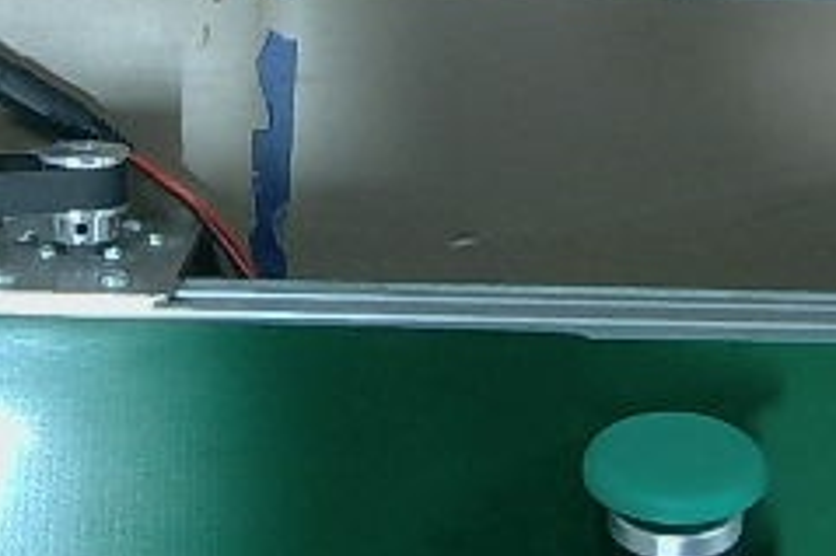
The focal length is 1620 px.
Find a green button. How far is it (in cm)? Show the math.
Pixel: (659, 470)
Edge pixels: (582, 470), (764, 470)
Span in pixels = 764 - 582 = 182 px
Real span ~ 3.8 cm
Distance from the camera = focal length * real span / span in pixels = 1620 * 3.8 / 182 = 33.8 cm
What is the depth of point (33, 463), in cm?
35.4
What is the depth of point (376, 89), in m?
0.416
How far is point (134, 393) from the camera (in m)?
0.351
